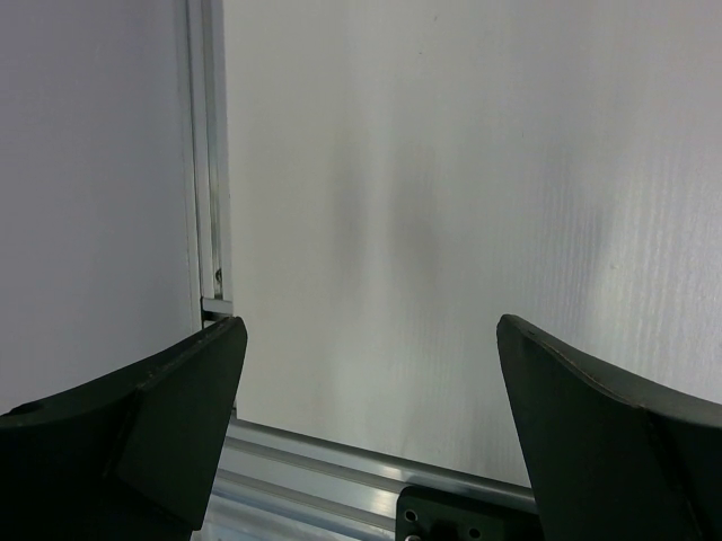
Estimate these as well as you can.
<question>How far from the camera would you say point (337, 354) is?</question>
<answer>28.8 centimeters.</answer>
<question>Work out whether point (41, 254) or point (656, 455) is the more distant one.</question>
<answer>Point (41, 254).</answer>
<question>closer one? point (199, 90) / point (663, 36)</question>
<answer>Point (663, 36).</answer>
<question>How far away does point (313, 467) sit from the point where this was shot?</question>
<answer>31.2 centimeters.</answer>
